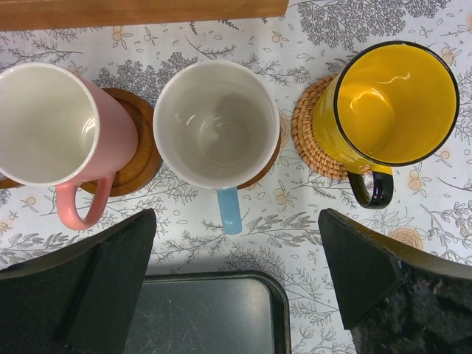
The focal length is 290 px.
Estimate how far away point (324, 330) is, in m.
0.304
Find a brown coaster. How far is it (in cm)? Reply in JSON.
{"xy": [143, 166], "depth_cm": 28.9}
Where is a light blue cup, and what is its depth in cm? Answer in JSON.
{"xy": [215, 125], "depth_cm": 28.7}
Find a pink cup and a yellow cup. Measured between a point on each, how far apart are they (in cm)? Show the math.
Pink cup: at (68, 136), depth ≈ 25.8 cm
Yellow cup: at (386, 113), depth ≈ 27.6 cm
Difference across the image ≈ 29.7 cm
Depth difference = 27.6 − 25.8 = 1.8 cm
Total distance = √(difference across the image² + depth difference²) = √(29.7² + 1.8²) = 29.8 cm
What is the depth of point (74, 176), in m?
0.189
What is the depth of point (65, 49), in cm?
29.5
